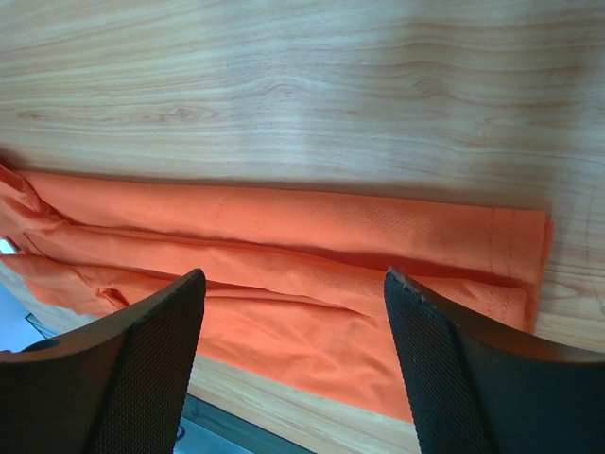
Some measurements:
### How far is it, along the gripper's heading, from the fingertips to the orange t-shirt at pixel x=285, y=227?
Roughly 4.5 cm.

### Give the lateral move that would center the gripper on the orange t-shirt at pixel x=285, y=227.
0.6 cm left.

